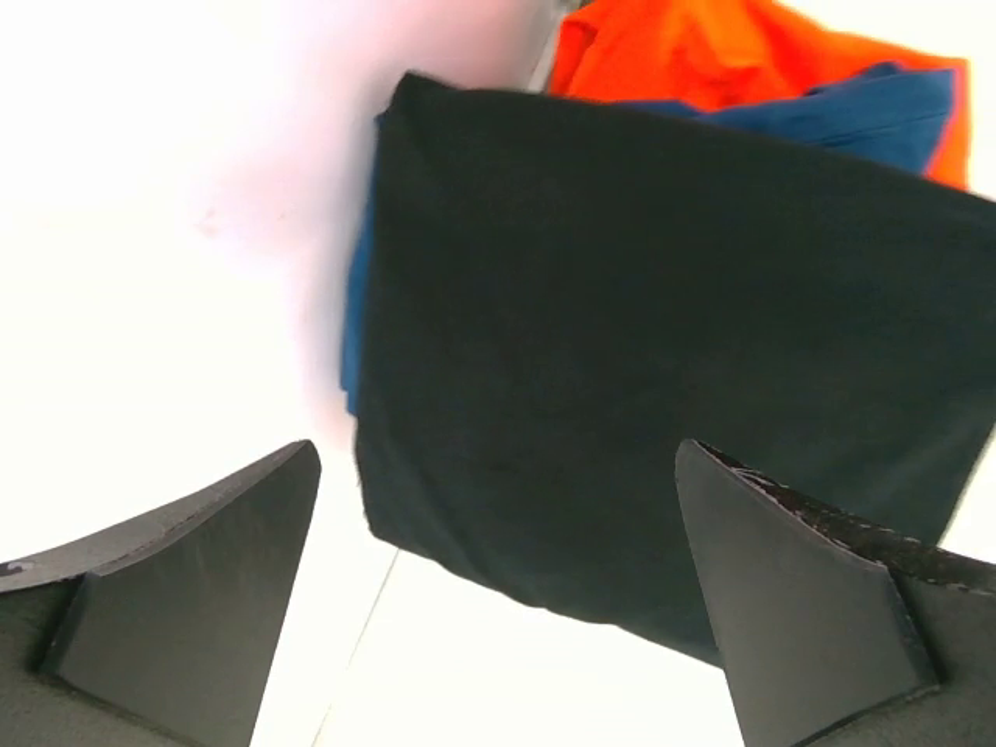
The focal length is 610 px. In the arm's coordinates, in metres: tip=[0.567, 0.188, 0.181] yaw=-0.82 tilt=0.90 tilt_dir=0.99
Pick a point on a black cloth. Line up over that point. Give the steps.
Black cloth: pixel (610, 284)
Going straight down, the gripper lands at: (551, 429)
Error right in the picture ≈ 0.025 m
Error up in the picture ≈ 0.053 m
Picture right, in the arm's axes = (cos(yaw), sin(yaw)) = (cos(-0.82), sin(-0.82)) = (0.682, -0.731)
Picture up, in the arm's axes = (-sin(yaw), cos(yaw)) = (0.731, 0.682)
Move = error right × picture right + error up × picture up = 0.025 × (0.682, -0.731) + 0.053 × (0.731, 0.682) = (0.056, 0.018) m
New position = tip + move = (0.567, 0.188) + (0.056, 0.018) = (0.623, 0.206) m
Distance to move = √(0.056² + 0.018²) = 0.059 m
Already lined up (within 0.02 m)? 0.059 ≥ 0.02, so no
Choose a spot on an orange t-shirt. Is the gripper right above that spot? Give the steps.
Orange t-shirt: pixel (713, 55)
Going straight down, the gripper lands at: (551, 429)
Error right in the picture ≈ 0.062 m
Error up in the picture ≈ 0.150 m
Picture right, in the arm's axes = (cos(yaw), sin(yaw)) = (cos(-0.82), sin(-0.82)) = (0.682, -0.731)
Picture up, in the arm's axes = (-sin(yaw), cos(yaw)) = (0.731, 0.682)
Move = error right × picture right + error up × picture up = 0.062 × (0.682, -0.731) + 0.150 × (0.731, 0.682) = (0.152, 0.057) m
New position = tip + move = (0.567, 0.188) + (0.152, 0.057) = (0.719, 0.245) m
Distance to move = √(0.152² + 0.057²) = 0.162 m
Lined up (within 0.02 m)? 0.162 ≥ 0.02, so no
